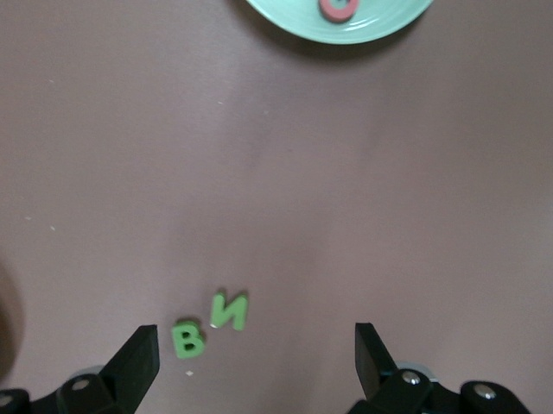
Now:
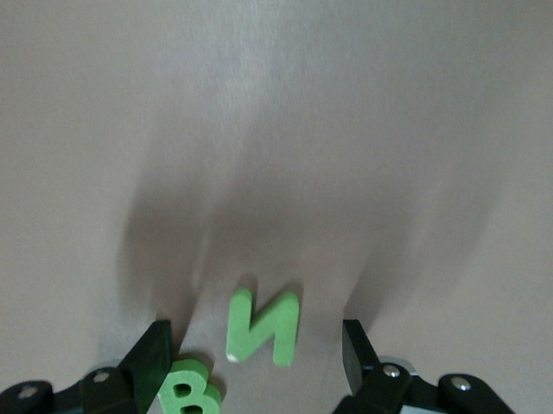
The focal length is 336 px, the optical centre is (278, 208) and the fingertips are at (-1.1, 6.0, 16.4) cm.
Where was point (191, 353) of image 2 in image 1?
[190, 317]
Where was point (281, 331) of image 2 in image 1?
[238, 313]
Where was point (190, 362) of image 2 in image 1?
[189, 322]
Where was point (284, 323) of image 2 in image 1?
[239, 309]
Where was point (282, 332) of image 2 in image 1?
[238, 314]
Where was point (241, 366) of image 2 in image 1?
[217, 329]
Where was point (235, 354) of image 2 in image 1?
[214, 324]
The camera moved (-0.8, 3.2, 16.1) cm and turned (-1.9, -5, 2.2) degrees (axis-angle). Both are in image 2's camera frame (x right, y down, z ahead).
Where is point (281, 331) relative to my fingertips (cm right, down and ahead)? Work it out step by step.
Match in image 1: (238, 313)
Lens distortion: small
Corrected for the turn = (238, 313) rotated by (1.9, 5, -2.2) degrees = (272, 301)
Parallax in y = 301 − 331 = -30 px
Pixels from centre = 301 − 208 = 93 px
Depth = (focal length × move down − pixels from centre × move ahead) / parallax = (336 × 3.2 − 93 × 16.1) / (-30) = (1075.2 − 1497.3) / (-30) = -422.1 / (-30) = 14.1 cm
Right of the camera = (x − centre x) × depth / focal length = (281 − 278) × 14.1 / 336 = 0.1 cm
Down from the camera = (y − centre y) × depth / focal length = (331 − 208) × 14.1 / 336 = 5.2 cm
From the fingertips = (right, down, depth) − fingertips = (0.1, 5.2, 14.1) − (-1.1, 6.0, 16.4) = (1.2, -0.8, -2.3) cm
Would the fingertips close on that exact spot? maybe
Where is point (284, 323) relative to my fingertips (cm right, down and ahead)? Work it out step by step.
Match in image 1: (239, 309)
Lens distortion: small
Corrected for the turn = (239, 309) rotated by (1.9, 5, -2.2) degrees = (272, 297)
Parallax in y = 297 − 323 = -26 px
Pixels from centre = 297 − 208 = 89 px
Depth = (focal length × move down − pixels from centre × move ahead) / parallax = (336 × 3.2 − 89 × 16.1) / (-26) = (1075.2 − 1432.9) / (-26) = -357.7 / (-26) = 13.8 cm
Right of the camera = (x − centre x) × depth / focal length = (284 − 278) × 13.8 / 336 = 0.2 cm
Down from the camera = (y − centre y) × depth / focal length = (323 − 208) × 13.8 / 336 = 4.7 cm
From the fingertips = (right, down, depth) − fingertips = (0.2, 4.7, 13.8) − (-1.1, 6.0, 16.4) = (1.3, -1.3, -2.6) cm
Would the fingertips close on that exact spot? maybe
